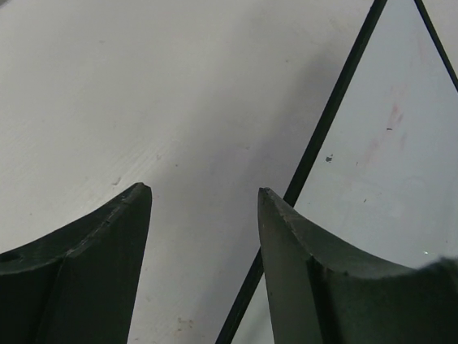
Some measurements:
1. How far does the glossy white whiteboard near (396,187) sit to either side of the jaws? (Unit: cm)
13.3 cm right
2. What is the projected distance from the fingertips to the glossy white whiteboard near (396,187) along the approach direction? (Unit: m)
0.058 m
